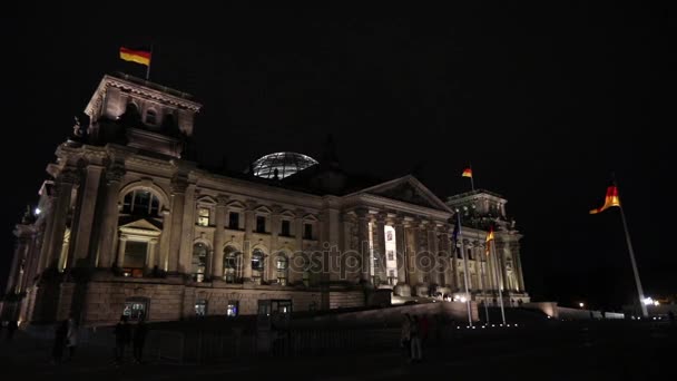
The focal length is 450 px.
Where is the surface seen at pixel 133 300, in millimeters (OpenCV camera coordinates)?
(-16964, 9057, 37375)

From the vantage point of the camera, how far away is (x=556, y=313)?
5909 centimetres

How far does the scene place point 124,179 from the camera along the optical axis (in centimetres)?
3997

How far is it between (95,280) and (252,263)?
1661 cm

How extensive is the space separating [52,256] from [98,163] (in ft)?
27.8

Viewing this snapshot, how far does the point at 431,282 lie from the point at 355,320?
26903mm

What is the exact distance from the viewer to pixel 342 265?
53719 millimetres

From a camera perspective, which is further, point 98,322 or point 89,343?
point 98,322

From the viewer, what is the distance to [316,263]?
176 ft

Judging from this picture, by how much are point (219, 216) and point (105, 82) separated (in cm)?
1657

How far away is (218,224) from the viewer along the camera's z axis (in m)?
46.5

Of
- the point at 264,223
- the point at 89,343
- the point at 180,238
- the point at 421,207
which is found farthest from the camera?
the point at 421,207

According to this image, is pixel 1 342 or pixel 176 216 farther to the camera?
pixel 176 216

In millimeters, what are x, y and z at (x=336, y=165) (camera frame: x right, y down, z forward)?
(-222, -3326, 60094)

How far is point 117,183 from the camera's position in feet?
127

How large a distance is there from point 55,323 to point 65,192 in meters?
11.8

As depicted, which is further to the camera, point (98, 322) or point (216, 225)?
point (216, 225)

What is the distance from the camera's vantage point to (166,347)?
19.5m

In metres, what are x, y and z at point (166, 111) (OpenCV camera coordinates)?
(-17.38, -7.93, 45.72)

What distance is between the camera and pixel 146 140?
4256cm

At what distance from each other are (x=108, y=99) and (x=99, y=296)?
18.4 meters

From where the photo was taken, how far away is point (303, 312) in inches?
1460

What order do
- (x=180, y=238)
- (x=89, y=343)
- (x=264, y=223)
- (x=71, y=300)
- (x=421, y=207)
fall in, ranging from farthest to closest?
(x=421, y=207) → (x=264, y=223) → (x=180, y=238) → (x=71, y=300) → (x=89, y=343)
